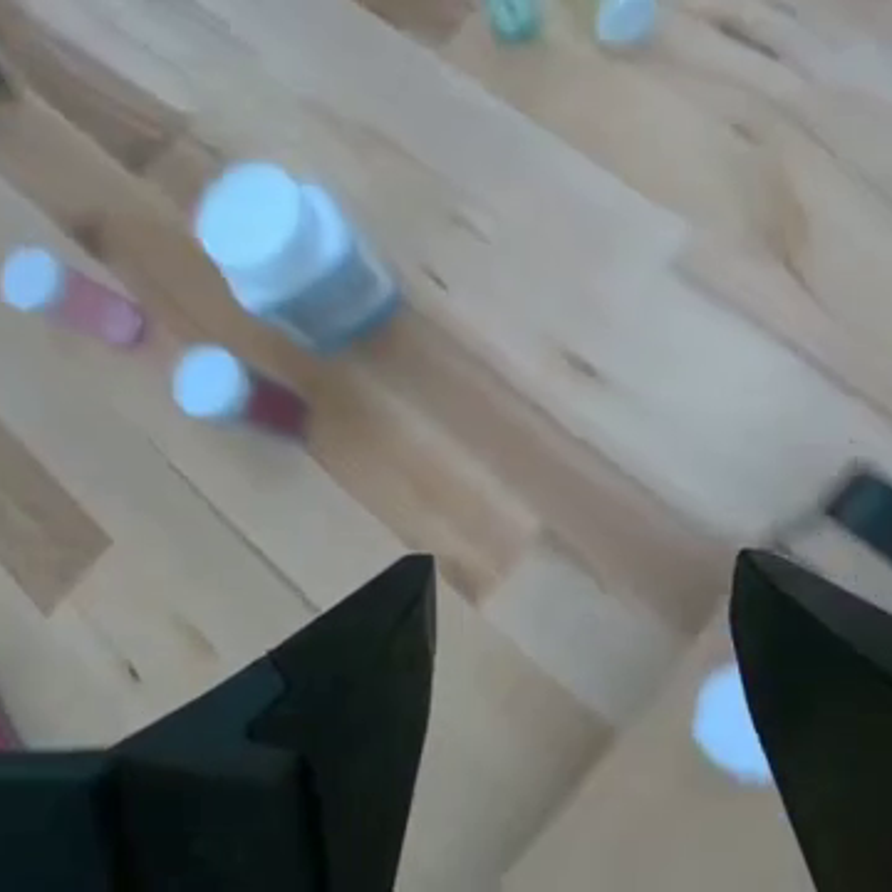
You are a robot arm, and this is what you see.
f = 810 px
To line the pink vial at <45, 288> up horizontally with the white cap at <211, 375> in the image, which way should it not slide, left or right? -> Left
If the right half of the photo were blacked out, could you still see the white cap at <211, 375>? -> Yes
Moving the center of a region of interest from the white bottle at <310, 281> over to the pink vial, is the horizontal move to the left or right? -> Left
